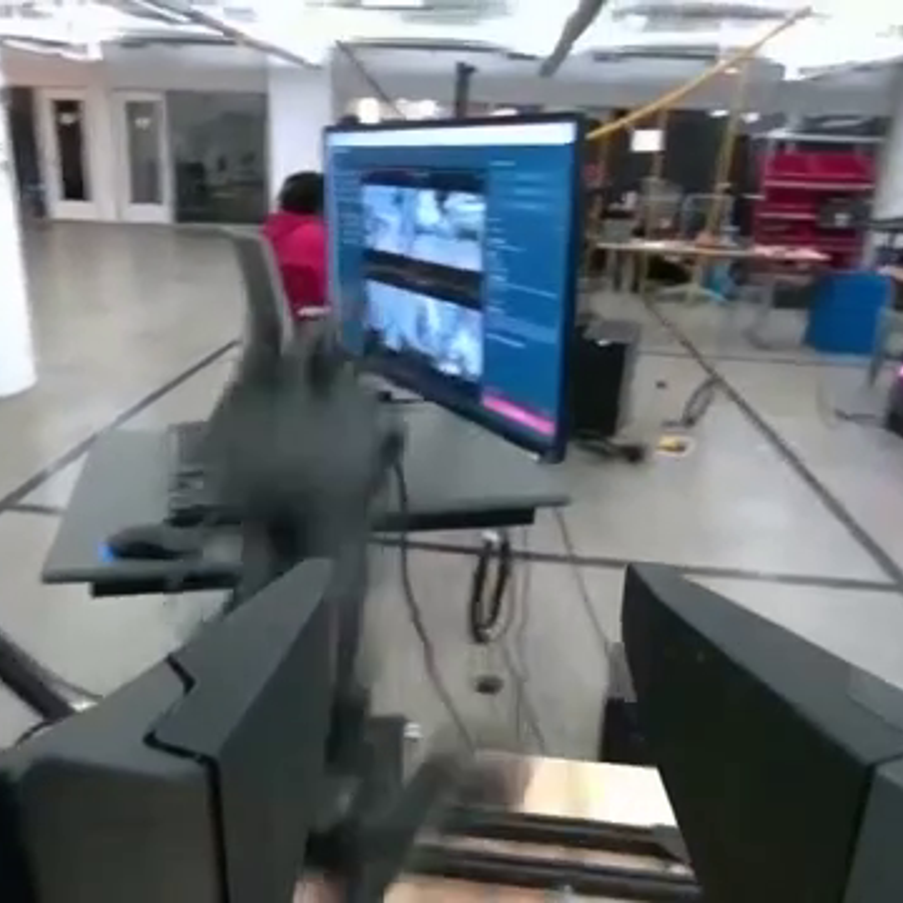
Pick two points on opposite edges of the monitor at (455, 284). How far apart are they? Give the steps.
Real size ≈ 41.2 cm
Endpoints: (455, 121), (455, 410)
Apparent size = 410 − 121 = 289 px
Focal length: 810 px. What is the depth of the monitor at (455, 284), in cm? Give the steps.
Depth = focal length × real size / apparent size = 810 × 41.2 / 289 = 115.5 cm
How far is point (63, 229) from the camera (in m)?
6.078
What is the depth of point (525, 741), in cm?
214.2
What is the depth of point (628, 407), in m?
4.396
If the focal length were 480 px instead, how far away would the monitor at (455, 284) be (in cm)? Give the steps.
Depth = focal length × real size / apparent size = 480 × 41.2 / 289 = 68.4 cm
